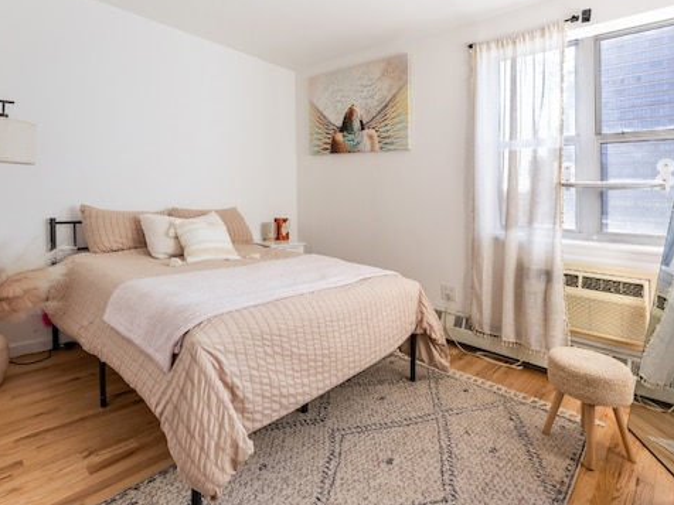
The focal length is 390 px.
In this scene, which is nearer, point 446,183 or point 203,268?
point 203,268

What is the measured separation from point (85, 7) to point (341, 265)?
2582mm

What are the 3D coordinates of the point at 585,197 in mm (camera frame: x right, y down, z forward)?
(1657, -373, 2597)

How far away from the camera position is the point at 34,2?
2.51m

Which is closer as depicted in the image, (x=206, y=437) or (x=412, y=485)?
(x=206, y=437)

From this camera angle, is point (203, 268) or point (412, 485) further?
point (203, 268)

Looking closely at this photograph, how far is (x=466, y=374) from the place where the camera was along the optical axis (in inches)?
99.3

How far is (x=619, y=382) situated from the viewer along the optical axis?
64.3 inches

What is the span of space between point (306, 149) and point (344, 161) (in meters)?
0.57

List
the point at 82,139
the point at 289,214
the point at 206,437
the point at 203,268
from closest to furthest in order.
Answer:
the point at 206,437 < the point at 203,268 < the point at 82,139 < the point at 289,214

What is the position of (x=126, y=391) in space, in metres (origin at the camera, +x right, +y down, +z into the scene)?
(-1.18, 0.78, 2.22)

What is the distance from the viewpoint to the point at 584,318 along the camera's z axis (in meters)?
2.48

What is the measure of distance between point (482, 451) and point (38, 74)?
3432 mm

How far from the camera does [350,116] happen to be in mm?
3605

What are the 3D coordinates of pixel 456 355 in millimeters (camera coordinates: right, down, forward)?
(870, 745, 2866)

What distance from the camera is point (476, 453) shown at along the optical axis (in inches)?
68.1

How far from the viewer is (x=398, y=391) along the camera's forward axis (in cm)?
226

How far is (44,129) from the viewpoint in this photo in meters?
2.62

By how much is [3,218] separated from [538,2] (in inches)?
148

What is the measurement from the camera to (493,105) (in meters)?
2.70

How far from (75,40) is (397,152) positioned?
8.20ft

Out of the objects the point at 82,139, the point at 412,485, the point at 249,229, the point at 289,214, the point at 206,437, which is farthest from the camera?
the point at 289,214

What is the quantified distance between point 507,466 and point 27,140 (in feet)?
9.59
